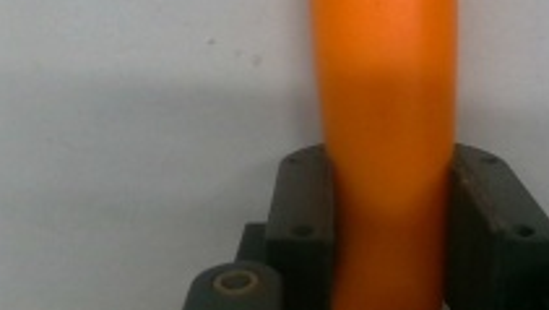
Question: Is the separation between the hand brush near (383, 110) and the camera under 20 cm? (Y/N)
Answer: Y

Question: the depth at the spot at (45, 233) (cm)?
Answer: 11.3 cm

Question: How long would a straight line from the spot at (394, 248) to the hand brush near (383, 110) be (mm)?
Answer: 21 mm

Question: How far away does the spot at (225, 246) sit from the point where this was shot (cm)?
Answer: 11.0 cm

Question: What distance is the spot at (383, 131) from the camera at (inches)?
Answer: 3.2 in

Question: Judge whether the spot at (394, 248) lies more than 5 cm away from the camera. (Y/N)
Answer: Y

